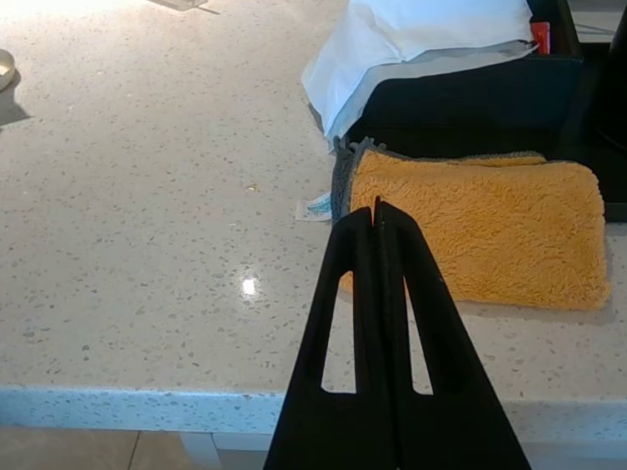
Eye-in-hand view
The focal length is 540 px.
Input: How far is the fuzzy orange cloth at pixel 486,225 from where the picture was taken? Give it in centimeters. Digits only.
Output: 28.8
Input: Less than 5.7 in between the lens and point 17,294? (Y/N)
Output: N.
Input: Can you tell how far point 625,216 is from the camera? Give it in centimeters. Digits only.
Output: 31.3
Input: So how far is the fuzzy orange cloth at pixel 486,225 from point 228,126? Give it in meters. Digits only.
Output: 0.208
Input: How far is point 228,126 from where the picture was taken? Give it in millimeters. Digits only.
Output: 401
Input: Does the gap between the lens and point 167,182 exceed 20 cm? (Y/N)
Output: Y.
